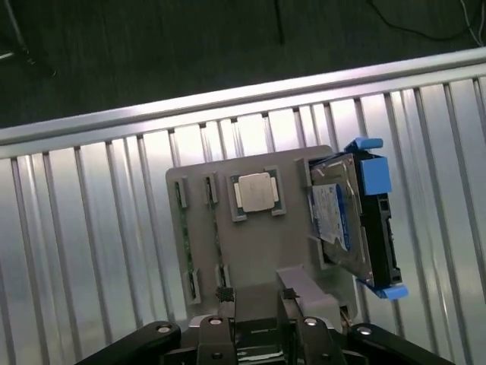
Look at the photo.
(1) The hard drive at (351, 185) or the square silver processor at (255, 190): which one is farther away from the camera? Use a full sentence.
Solution: Of the hard drive at (351, 185) and the square silver processor at (255, 190), the more remote from the camera is the square silver processor.
(2) width check, the square silver processor at (255, 190) vs 4 in: is it wider
Solution: No.
